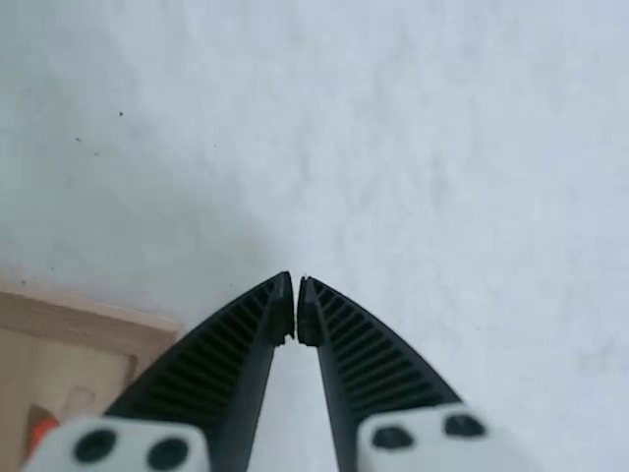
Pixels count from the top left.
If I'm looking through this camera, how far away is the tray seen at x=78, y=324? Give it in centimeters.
About 13.1 centimetres.

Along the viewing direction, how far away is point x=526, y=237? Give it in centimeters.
Around 14.5 centimetres.

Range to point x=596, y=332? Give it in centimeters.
The depth is 15.0 centimetres.

